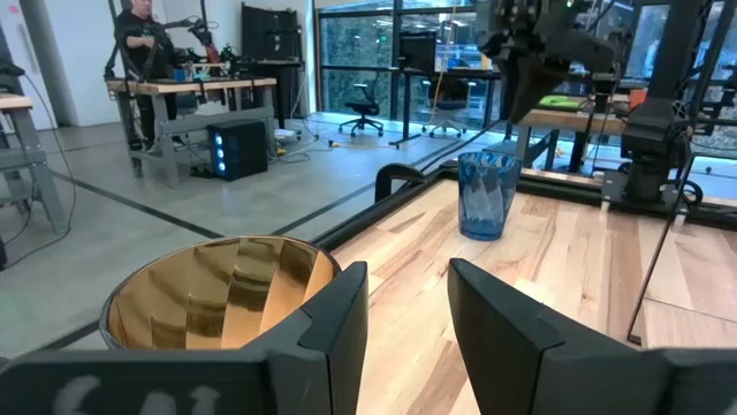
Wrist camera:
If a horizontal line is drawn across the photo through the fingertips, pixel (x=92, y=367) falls below it.
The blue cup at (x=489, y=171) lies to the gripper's right.
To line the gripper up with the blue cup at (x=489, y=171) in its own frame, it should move 0.146 m right and 0.065 m down.
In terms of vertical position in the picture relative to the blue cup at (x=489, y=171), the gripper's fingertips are further down.
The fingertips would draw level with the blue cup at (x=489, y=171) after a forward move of 0.389 m.
